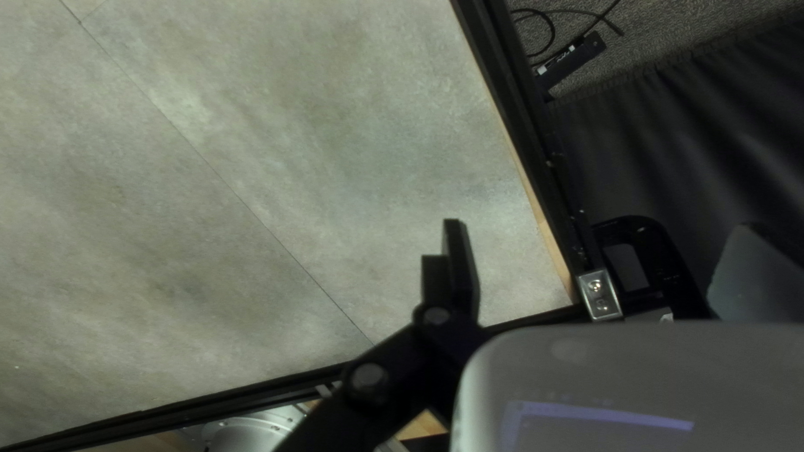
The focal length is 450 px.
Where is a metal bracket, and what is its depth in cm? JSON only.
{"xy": [599, 294], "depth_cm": 29.0}
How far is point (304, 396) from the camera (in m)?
0.394
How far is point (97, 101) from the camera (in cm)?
24.9
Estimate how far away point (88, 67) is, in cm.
23.6
